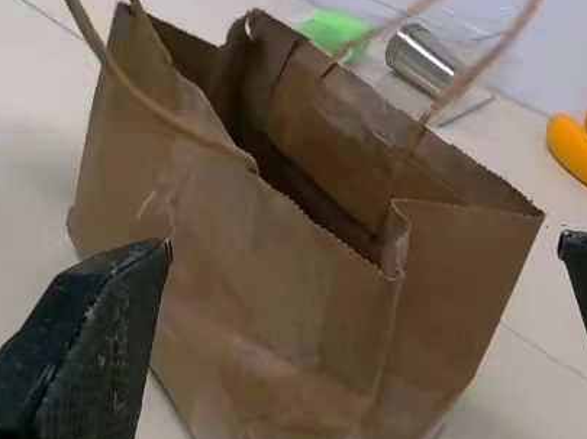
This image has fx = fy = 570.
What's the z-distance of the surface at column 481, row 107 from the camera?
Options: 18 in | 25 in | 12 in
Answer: 25 in
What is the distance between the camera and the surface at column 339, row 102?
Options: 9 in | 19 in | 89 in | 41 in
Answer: 9 in
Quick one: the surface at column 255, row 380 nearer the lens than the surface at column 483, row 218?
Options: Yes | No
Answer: No
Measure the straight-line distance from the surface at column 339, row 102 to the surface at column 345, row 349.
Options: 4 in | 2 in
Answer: 4 in
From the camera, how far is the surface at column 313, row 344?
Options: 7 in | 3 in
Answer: 7 in
